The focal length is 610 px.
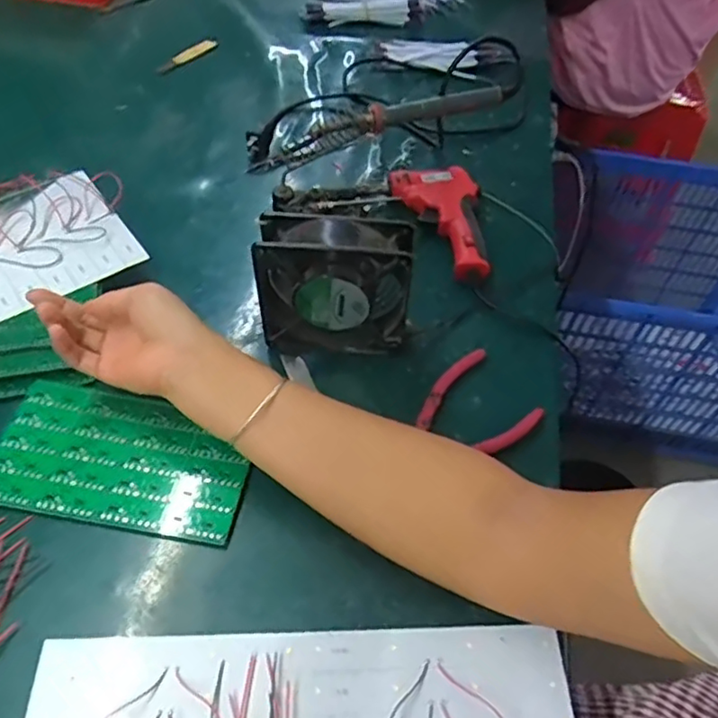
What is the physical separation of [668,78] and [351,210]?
38.43 inches

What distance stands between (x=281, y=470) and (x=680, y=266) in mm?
1366

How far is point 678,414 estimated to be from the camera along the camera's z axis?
3.898 feet

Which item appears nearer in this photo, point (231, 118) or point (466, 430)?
point (466, 430)

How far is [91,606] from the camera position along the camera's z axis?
40.1 cm

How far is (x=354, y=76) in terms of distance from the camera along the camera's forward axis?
831 mm

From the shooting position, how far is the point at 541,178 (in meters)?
0.713

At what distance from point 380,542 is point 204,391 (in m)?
0.154

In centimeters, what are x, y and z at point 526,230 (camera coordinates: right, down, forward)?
(17.3, -13.2, 62.9)

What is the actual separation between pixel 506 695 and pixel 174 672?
20.4 centimetres

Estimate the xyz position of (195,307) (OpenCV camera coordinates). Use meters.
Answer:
(-0.151, -0.048, 0.565)

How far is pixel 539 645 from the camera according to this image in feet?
1.269

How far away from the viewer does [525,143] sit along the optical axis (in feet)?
2.516

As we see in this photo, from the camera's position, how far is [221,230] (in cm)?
63.9

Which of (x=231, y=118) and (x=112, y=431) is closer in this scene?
(x=112, y=431)

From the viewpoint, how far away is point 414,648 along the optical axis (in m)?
0.387

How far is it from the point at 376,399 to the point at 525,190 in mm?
323

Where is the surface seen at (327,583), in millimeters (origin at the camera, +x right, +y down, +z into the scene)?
(-21, 154, 420)

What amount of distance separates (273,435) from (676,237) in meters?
1.310

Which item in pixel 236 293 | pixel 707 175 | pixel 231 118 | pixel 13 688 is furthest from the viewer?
pixel 707 175

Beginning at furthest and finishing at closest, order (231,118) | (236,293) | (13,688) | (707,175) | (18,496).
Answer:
1. (707,175)
2. (231,118)
3. (236,293)
4. (18,496)
5. (13,688)

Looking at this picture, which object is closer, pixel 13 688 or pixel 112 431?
pixel 13 688

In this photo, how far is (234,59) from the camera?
85.0 centimetres
